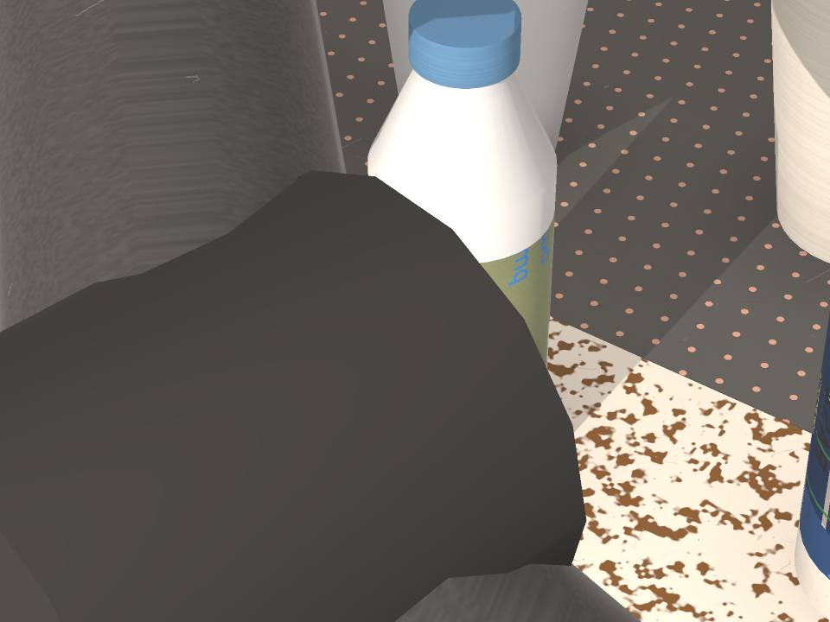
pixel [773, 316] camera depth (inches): 31.7
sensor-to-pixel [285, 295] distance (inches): 14.8
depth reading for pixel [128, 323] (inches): 14.6
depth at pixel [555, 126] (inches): 33.7
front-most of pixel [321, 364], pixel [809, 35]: pixel [321, 364]
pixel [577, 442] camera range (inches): 29.8
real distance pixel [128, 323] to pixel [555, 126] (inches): 19.6
